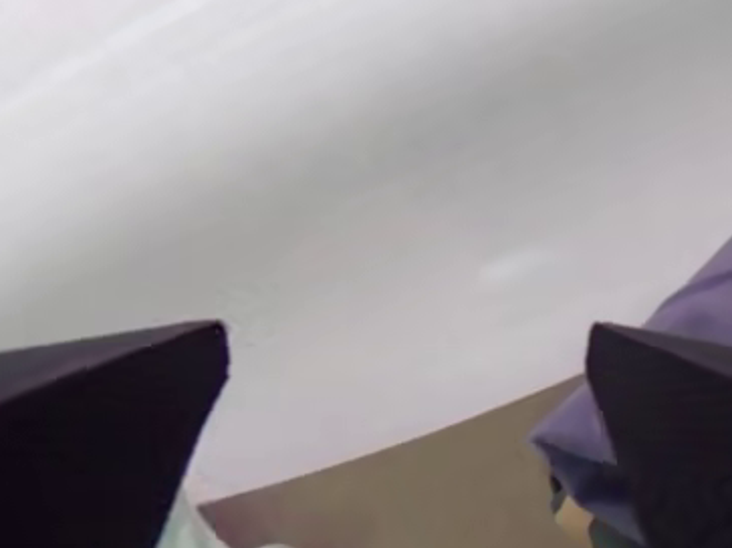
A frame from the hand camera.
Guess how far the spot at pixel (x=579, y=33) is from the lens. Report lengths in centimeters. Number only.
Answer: 28.1
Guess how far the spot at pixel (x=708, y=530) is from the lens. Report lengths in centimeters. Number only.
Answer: 7.5
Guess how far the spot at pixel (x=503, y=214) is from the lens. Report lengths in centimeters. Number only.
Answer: 33.9
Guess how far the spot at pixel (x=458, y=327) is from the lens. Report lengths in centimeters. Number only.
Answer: 35.6
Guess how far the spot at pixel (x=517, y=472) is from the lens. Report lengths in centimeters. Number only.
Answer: 29.8
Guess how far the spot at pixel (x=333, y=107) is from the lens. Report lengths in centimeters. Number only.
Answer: 28.8
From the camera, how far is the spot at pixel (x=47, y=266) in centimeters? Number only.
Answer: 31.9
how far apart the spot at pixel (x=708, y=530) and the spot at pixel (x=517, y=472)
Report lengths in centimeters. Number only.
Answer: 23.2
